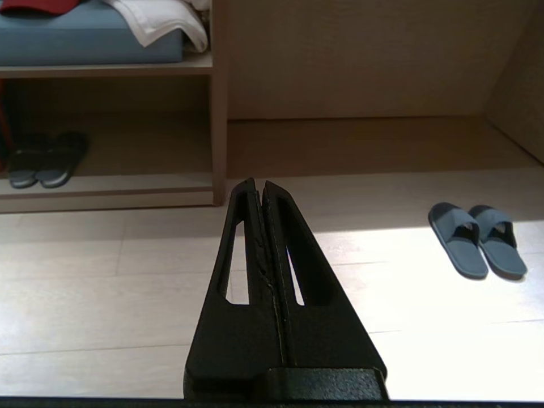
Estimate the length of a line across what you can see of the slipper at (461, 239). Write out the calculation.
Real size: about 10.8 cm
Edges: (445, 249), (479, 230)
Size in the image = sqrt((479 - 445)^2 + (249 - 230)^2) = 39 px
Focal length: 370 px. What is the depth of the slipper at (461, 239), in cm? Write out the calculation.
Distance from the camera = focal length * real size / size in the image = 370 * 10.8 / 39 = 102.5 cm
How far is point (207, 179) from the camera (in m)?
1.10
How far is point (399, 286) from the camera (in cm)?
91.6
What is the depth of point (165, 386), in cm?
72.0
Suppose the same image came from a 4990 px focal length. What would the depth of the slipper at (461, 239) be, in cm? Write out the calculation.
Distance from the camera = focal length * real size / size in the image = 4990 * 10.8 / 39 = 1381.8 cm
